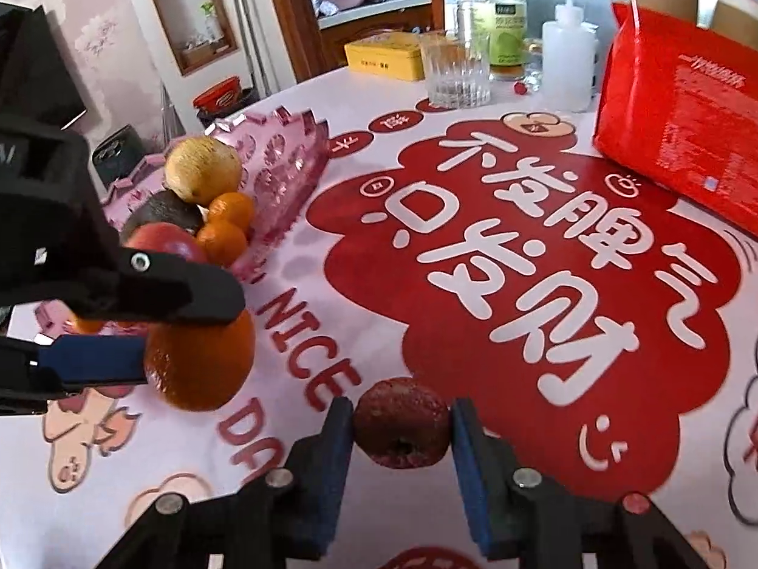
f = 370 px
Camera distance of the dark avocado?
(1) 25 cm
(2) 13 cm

(1) 25 cm

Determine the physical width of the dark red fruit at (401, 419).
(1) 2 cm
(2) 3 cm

(2) 3 cm

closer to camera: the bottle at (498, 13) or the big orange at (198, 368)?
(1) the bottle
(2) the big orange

(2) the big orange

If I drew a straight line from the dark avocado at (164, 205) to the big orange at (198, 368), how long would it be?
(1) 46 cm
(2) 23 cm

(2) 23 cm

